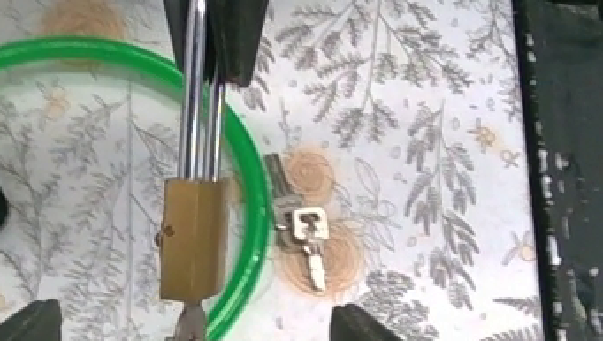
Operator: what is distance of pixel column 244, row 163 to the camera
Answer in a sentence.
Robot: I'd estimate 37.5 centimetres.
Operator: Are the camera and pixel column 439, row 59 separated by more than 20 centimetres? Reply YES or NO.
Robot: YES
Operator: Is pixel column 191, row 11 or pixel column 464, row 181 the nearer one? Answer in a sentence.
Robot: Pixel column 191, row 11 is nearer.
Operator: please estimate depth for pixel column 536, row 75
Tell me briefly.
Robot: Approximately 42.9 centimetres.
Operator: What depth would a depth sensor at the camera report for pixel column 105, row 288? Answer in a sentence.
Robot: It's about 35.2 centimetres away.
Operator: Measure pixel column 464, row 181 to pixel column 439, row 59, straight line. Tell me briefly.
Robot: Best guess: 7.0 centimetres.
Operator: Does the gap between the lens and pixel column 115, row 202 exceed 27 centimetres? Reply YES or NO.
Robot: YES
